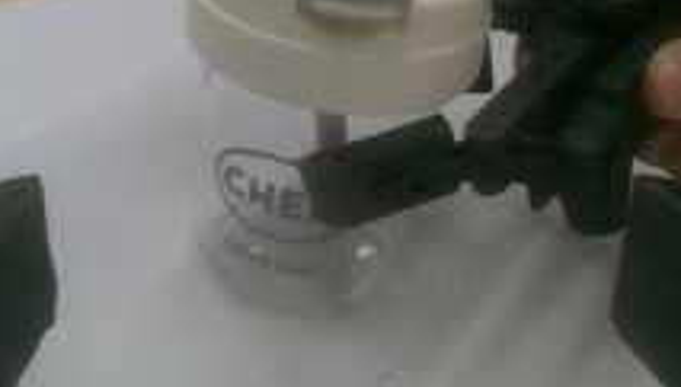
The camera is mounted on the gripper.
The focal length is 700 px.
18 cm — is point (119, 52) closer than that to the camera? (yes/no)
No
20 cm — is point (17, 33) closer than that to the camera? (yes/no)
No
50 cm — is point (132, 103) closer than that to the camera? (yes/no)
Yes
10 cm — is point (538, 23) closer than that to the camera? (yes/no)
No
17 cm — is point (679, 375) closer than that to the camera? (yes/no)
Yes
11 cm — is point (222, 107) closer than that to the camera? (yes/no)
No
